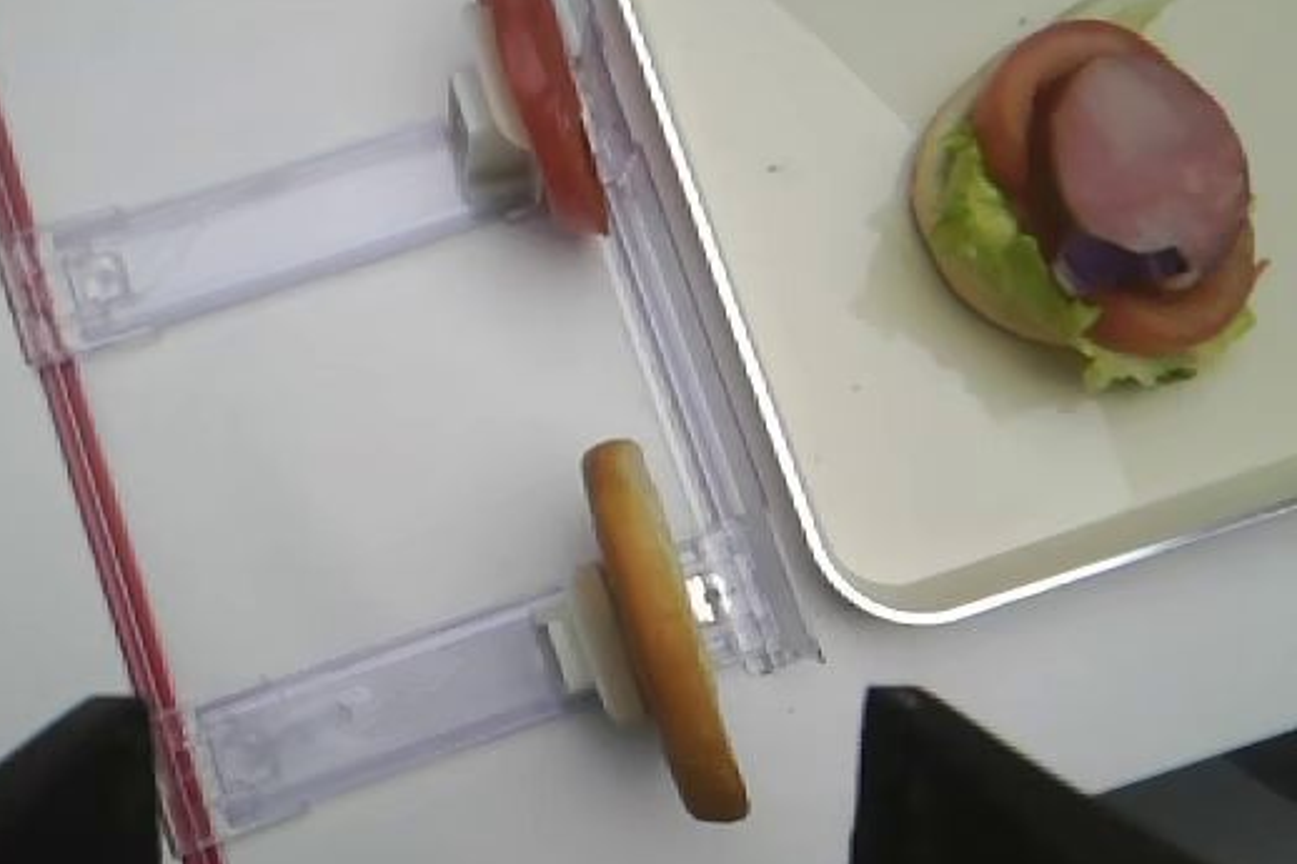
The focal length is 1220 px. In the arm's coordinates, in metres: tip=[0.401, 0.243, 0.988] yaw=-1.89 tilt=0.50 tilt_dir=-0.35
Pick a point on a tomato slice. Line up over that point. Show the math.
Tomato slice: pixel (534, 81)
Going straight down, the gripper lands at: (481, 694)
Offset right in the image ≈ 0.013 m
Offset up in the image ≈ 0.150 m
Image right, in the arm's axes = (cos(yaw), sin(yaw)) = (cos(-1.89), sin(-1.89)) = (-0.314, -0.949)
Image up, in the arm's axes = (-sin(yaw), cos(yaw)) = (0.949, -0.314)
Move = offset right × image right + offset up × image up = 0.013 × (-0.314, -0.949) + 0.150 × (0.949, -0.314) = (0.138, -0.059) m
Goal = tip + move = (0.401, 0.243) + (0.138, -0.059) = (0.539, 0.184) m
Length of the move = √(0.138² + (-0.059)²) = 0.150 m
Already lined up (within 0.02 m)? 0.150 ≥ 0.02, so no
